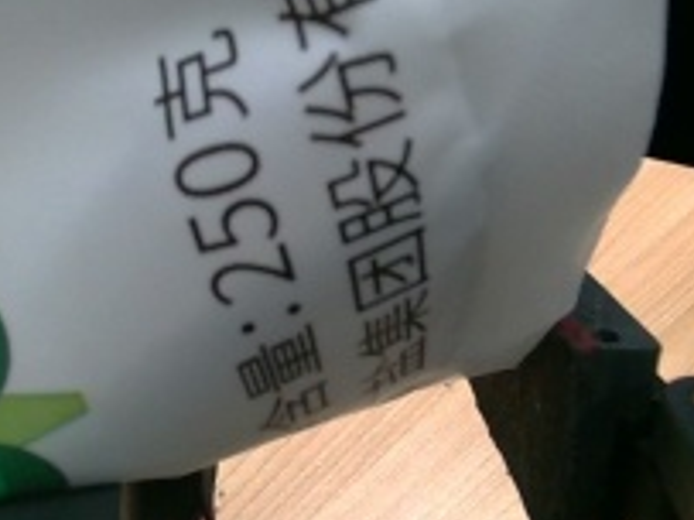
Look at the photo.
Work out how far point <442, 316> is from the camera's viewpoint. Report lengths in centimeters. 6.2 cm
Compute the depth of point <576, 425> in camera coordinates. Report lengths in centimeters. 7.7 cm
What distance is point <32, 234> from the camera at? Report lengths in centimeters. 5.1 cm
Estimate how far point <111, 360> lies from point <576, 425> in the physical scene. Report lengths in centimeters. 4.7 cm
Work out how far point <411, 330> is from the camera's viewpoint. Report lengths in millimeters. 61 mm
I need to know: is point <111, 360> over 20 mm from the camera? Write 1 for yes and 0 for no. 1
